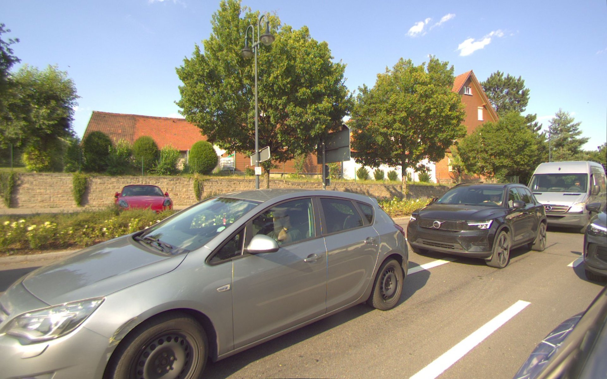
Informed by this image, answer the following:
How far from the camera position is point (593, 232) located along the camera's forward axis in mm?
4900

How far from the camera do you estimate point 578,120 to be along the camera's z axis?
40.9m

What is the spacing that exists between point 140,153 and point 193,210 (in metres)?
19.9

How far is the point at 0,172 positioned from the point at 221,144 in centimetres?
1337

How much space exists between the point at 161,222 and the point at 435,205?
5454 millimetres

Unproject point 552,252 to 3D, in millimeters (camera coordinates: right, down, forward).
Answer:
(5854, 1492, 7257)

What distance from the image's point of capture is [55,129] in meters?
18.7

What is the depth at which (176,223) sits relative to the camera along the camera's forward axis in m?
3.44

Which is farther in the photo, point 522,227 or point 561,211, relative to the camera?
point 561,211

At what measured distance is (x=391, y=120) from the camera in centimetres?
1653

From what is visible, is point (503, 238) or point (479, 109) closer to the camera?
point (503, 238)

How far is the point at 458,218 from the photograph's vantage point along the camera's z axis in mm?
5960

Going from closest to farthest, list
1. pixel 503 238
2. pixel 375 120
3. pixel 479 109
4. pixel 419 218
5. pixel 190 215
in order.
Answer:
pixel 190 215, pixel 503 238, pixel 419 218, pixel 375 120, pixel 479 109

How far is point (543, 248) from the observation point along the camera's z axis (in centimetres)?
762

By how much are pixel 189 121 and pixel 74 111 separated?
13511mm

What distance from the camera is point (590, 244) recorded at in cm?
497

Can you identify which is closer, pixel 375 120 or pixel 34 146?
pixel 375 120

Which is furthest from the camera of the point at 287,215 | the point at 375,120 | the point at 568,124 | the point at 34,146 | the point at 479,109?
the point at 568,124

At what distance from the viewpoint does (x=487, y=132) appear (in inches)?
933

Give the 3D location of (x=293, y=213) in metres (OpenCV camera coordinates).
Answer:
(-0.06, 0.29, 3.38)

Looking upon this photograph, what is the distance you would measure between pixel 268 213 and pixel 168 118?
145 feet

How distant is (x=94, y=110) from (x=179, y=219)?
44649mm

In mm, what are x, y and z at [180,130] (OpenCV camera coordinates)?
(-15468, -6862, 40693)
